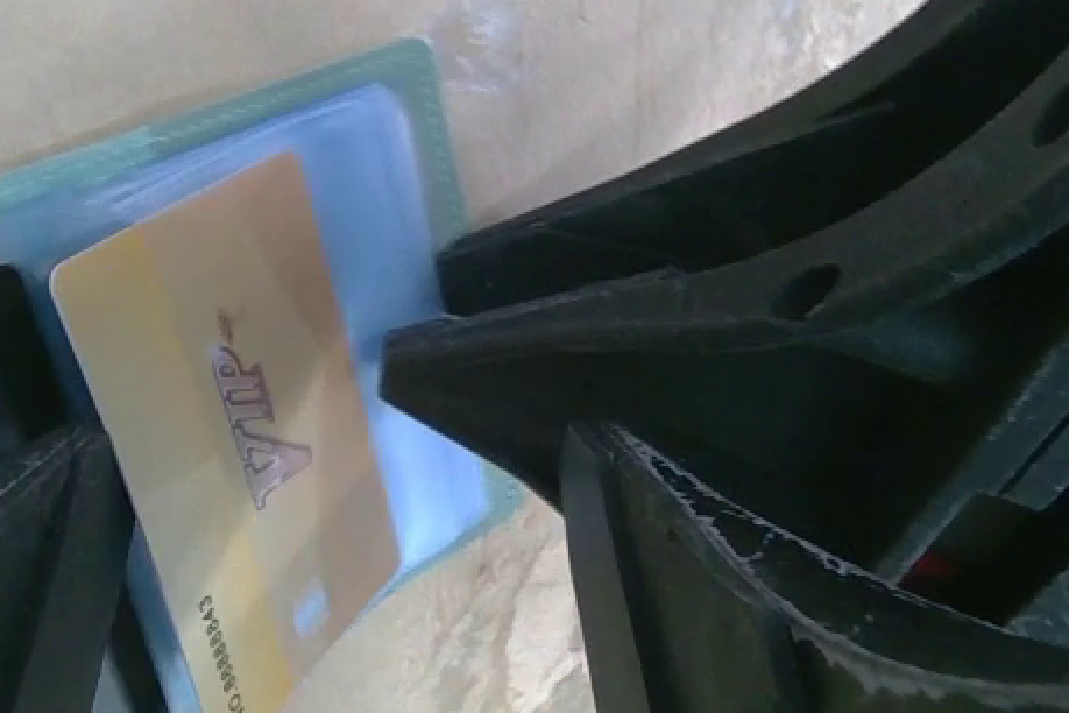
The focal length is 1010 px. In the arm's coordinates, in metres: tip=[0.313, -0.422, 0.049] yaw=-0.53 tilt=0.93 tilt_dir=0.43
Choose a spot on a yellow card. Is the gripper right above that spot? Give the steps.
Yellow card: pixel (199, 301)
Where the gripper would land: (271, 404)
Gap right in the image ≈ -0.014 m
Gap up in the image ≈ 0.018 m
Image right, in the arm's axes = (cos(yaw), sin(yaw)) = (cos(-0.53), sin(-0.53)) = (0.863, -0.506)
Image up, in the arm's axes = (-sin(yaw), cos(yaw)) = (0.506, 0.863)
Move = gap right * image right + gap up * image up = -0.014 * (0.863, -0.506) + 0.018 * (0.506, 0.863) = (-0.003, 0.023) m
New position = tip + move = (0.313, -0.422) + (-0.003, 0.023) = (0.310, -0.399) m
Length of the move = sqrt((-0.003)^2 + 0.023^2) = 0.023 m
Lined up (within 0.02 m)? 0.023 >= 0.02, so no
